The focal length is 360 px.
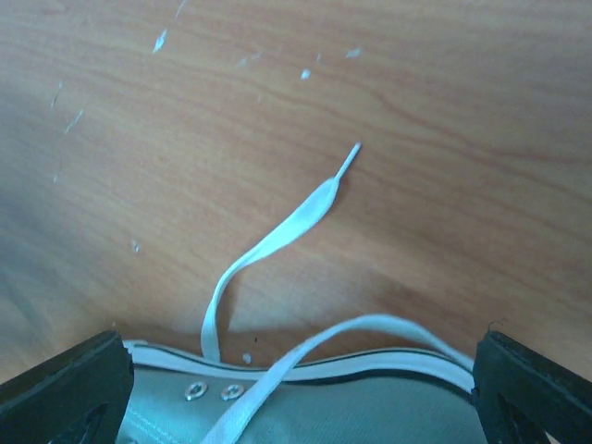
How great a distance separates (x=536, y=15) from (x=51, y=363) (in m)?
0.183

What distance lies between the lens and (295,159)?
6.77 inches

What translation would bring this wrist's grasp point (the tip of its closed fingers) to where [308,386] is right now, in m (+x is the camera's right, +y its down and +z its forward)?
(0.004, 0.035, 0.055)

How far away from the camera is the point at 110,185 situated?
0.739 feet

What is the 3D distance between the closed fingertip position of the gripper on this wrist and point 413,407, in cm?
6.6

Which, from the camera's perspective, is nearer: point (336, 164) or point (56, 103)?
point (336, 164)

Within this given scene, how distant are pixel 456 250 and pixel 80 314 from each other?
8.99 inches

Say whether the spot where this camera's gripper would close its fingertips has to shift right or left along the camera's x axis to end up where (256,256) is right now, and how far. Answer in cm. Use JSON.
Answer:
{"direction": "left", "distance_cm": 2.1}

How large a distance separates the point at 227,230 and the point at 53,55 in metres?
0.198

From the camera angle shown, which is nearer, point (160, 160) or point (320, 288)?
point (320, 288)

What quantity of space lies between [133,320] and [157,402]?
71 millimetres

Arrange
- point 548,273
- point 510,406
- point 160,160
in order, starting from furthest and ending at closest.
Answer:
point 160,160, point 548,273, point 510,406

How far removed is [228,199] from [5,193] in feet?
0.681

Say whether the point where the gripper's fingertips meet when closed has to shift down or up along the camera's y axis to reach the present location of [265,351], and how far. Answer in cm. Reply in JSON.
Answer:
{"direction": "down", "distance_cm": 2.9}

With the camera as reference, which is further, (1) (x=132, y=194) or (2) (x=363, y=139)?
(1) (x=132, y=194)

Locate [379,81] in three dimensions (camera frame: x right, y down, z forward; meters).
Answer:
(0.036, -0.060, 0.156)

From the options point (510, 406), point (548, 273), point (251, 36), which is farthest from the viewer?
point (251, 36)

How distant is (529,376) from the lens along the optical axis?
6.9 cm

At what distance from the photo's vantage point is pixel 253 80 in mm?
183

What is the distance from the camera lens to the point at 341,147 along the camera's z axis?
0.533 feet

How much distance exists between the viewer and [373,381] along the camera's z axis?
145mm

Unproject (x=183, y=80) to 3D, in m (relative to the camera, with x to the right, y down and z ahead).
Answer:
(-0.064, -0.079, 0.203)

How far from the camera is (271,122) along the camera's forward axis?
0.178 meters

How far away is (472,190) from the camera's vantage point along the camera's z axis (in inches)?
5.50

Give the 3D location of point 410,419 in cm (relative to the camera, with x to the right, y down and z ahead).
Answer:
(4.1, 7.1, 12.8)

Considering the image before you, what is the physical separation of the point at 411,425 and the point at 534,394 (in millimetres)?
70

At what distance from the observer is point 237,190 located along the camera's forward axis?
0.185 m
